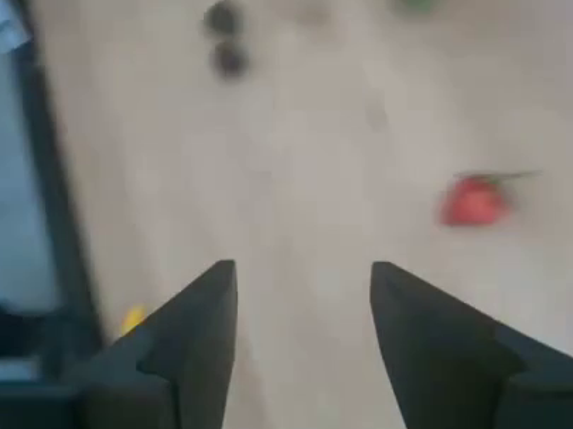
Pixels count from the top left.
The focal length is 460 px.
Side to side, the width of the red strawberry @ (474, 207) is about 3.6 cm.
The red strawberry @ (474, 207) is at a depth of 28.2 cm.
